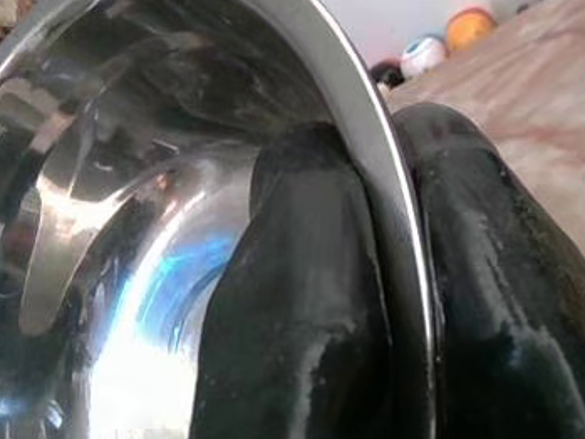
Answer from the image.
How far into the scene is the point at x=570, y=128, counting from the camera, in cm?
About 48.1 cm from the camera.
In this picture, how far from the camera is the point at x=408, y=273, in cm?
6.7 cm.
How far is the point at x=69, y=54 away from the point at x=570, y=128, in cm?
Around 42.4 cm.
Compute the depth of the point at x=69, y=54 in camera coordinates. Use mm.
I'd estimate 138 mm.
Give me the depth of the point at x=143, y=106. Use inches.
About 5.9 in from the camera.
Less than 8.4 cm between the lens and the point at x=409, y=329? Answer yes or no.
Yes
